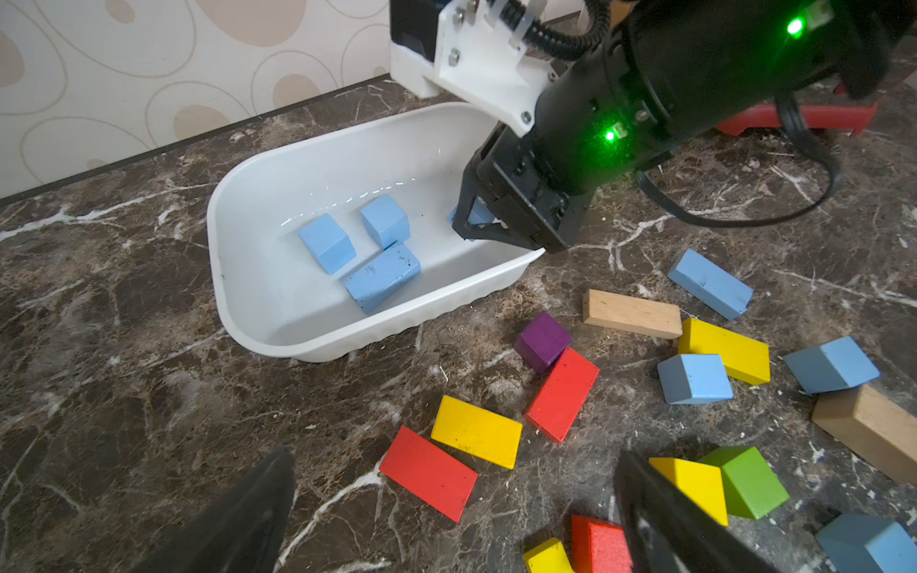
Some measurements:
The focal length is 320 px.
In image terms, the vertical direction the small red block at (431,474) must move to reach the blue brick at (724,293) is up.
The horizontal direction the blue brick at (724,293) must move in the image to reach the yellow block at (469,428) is left.
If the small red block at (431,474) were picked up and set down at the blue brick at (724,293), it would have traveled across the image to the right.
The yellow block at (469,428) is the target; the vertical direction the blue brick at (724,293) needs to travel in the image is down.
